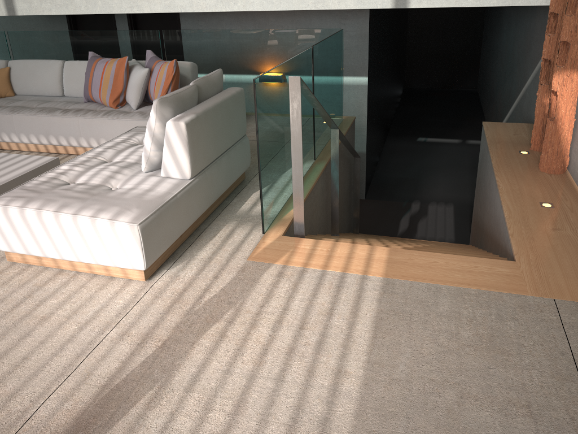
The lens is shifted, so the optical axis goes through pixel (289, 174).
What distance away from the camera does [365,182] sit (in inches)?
278

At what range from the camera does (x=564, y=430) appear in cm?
174

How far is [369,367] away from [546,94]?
124 inches

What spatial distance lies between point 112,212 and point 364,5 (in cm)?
313

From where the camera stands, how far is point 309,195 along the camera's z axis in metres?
3.79

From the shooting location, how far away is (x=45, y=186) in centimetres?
294

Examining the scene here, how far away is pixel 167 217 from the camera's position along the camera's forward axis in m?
2.75

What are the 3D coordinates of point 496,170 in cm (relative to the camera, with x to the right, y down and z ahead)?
(166, -3, 400)

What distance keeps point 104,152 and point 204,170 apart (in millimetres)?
815

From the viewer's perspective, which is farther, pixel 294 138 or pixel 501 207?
pixel 501 207

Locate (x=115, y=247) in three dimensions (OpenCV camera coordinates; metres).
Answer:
(-0.90, 0.37, 2.58)

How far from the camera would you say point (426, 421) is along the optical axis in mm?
1797

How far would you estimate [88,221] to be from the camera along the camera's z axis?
258 cm

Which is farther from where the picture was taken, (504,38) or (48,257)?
(504,38)

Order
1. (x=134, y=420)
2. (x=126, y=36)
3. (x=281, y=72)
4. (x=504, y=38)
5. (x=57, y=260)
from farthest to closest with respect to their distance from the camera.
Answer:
(x=504, y=38) > (x=126, y=36) > (x=281, y=72) > (x=57, y=260) > (x=134, y=420)

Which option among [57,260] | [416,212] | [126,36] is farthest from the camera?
[416,212]

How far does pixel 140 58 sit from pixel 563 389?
216 inches

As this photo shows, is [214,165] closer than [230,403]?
No

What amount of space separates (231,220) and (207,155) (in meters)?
0.48

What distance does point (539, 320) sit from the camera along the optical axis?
2.29 metres

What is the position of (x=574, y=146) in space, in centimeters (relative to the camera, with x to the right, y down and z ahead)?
(219, -22, 383)

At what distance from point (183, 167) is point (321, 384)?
1557mm

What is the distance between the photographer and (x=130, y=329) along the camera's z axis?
233 centimetres
